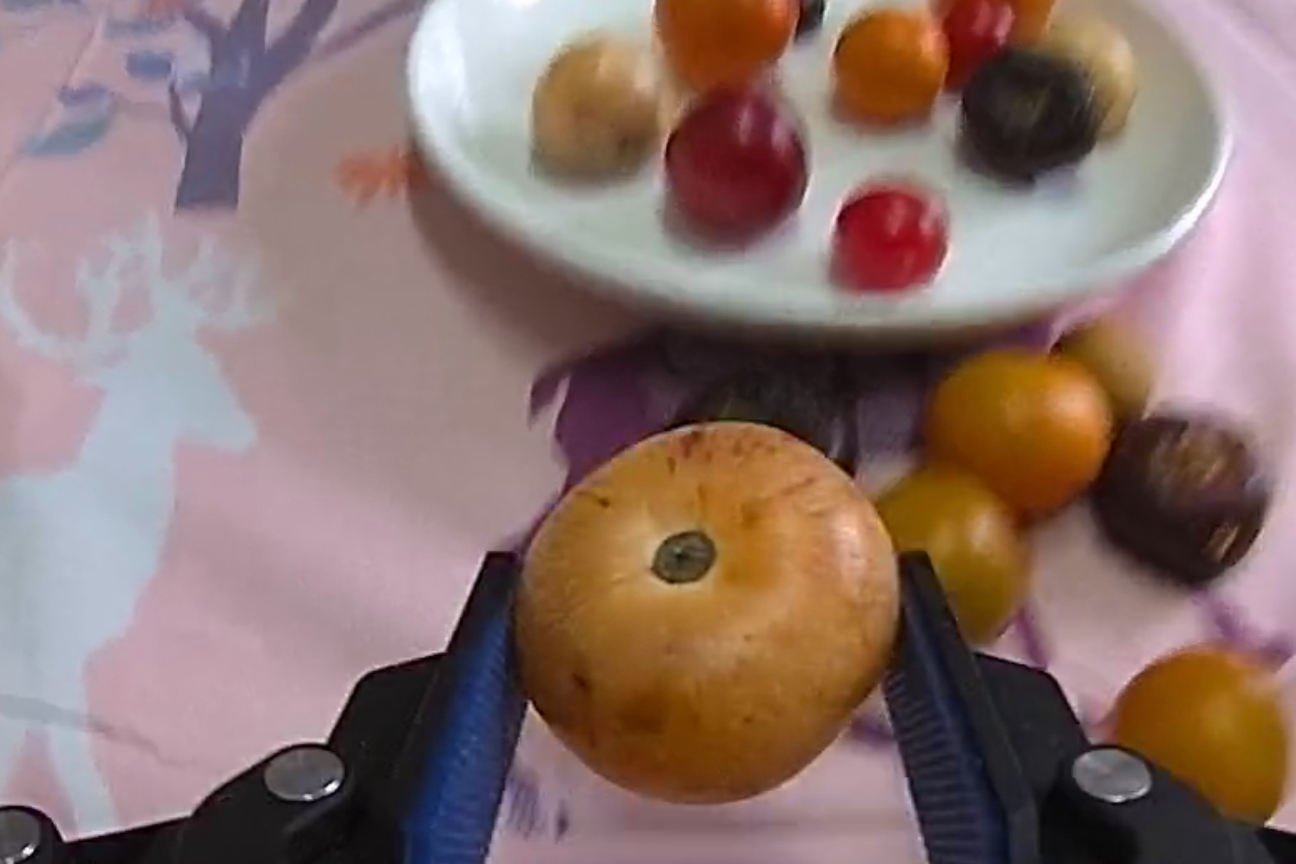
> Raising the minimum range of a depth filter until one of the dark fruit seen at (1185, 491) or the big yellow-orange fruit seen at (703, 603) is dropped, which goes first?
The big yellow-orange fruit
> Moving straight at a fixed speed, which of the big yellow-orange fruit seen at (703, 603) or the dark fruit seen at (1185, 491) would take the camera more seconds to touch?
The dark fruit
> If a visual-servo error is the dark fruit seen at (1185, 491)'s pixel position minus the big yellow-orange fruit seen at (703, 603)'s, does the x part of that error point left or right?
Right
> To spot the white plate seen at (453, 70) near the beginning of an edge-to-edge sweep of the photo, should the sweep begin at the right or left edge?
Left
